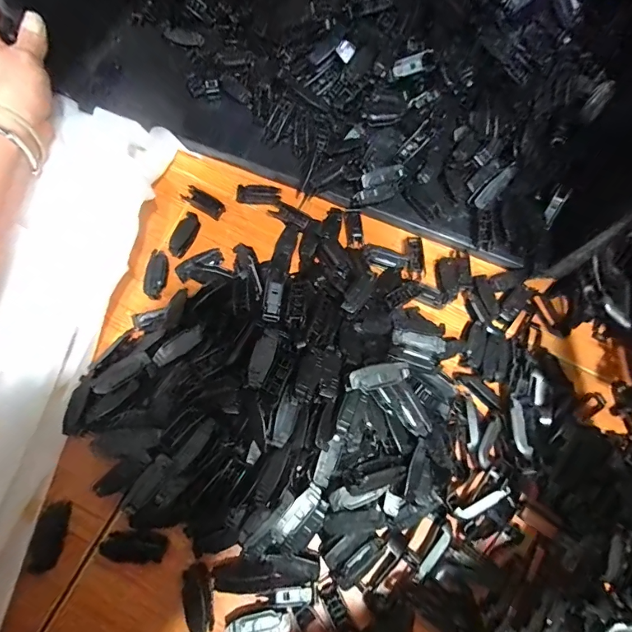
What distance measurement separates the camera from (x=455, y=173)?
41.9 cm

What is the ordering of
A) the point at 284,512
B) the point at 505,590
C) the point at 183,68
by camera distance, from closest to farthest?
the point at 284,512, the point at 505,590, the point at 183,68

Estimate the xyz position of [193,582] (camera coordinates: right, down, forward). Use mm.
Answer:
(-97, 213, 304)

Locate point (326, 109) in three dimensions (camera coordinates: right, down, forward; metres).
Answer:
(0.012, -0.229, 0.424)

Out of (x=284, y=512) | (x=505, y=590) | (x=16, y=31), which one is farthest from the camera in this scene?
(x=16, y=31)

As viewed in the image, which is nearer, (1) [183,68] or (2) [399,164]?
(2) [399,164]

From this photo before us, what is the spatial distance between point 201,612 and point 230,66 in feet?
1.744

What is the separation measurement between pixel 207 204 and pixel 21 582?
1.197 feet

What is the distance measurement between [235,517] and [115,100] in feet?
1.559

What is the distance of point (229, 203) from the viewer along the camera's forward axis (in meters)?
0.422

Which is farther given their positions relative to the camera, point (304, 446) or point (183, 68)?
point (183, 68)

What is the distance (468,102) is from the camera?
0.413m

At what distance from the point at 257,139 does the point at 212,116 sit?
68mm

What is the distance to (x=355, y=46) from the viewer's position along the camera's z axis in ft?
1.315

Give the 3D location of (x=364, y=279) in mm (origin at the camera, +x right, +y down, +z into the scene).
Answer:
(44, -34, 349)

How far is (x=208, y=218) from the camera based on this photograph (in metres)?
0.413

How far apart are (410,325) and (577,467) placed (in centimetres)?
19.6

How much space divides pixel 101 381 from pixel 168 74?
0.370 meters

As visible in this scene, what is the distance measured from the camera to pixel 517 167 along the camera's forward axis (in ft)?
1.367

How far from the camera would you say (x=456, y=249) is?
0.422 metres

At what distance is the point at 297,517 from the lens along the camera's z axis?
29.6cm

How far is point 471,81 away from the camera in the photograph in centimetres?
40.8

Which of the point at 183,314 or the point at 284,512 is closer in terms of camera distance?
the point at 284,512
